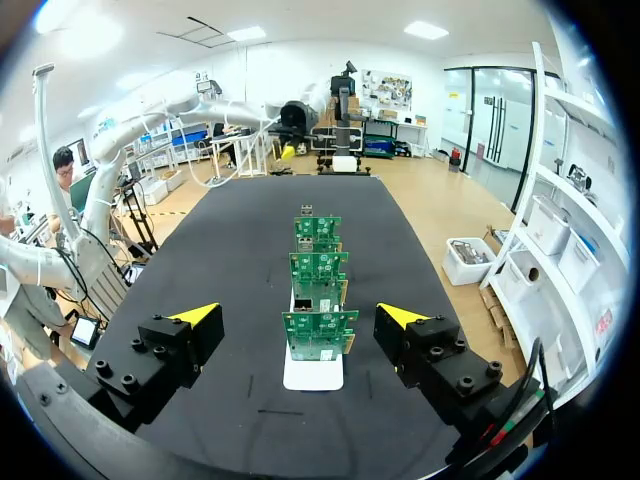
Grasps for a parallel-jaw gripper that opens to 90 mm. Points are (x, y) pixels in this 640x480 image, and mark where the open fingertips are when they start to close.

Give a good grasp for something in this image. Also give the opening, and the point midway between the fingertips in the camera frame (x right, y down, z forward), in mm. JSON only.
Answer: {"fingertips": [[273, 327], [366, 327]], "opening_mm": 86, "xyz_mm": [11, 87, 179]}

